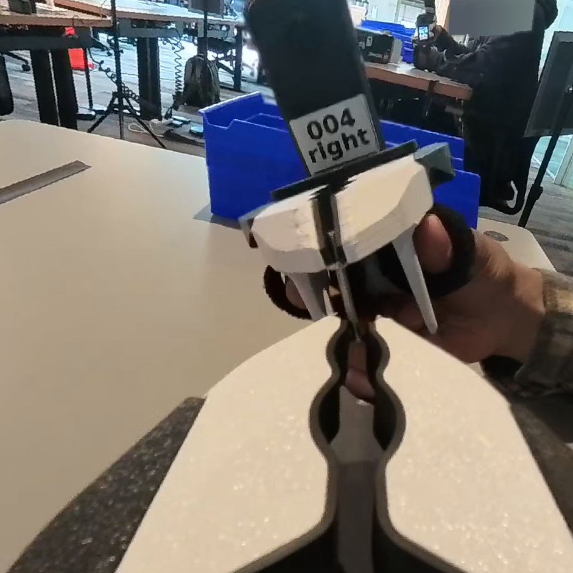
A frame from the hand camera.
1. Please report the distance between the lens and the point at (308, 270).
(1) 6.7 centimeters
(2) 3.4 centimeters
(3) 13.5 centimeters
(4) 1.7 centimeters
3
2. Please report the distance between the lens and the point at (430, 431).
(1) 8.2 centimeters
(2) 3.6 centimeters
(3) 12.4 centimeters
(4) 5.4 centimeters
1
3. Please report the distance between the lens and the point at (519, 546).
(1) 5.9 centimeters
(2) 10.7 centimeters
1
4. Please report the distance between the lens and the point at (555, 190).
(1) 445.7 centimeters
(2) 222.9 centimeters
1
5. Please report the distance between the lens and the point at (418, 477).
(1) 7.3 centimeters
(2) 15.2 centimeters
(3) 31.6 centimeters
1
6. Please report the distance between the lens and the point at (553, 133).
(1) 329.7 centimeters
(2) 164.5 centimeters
2
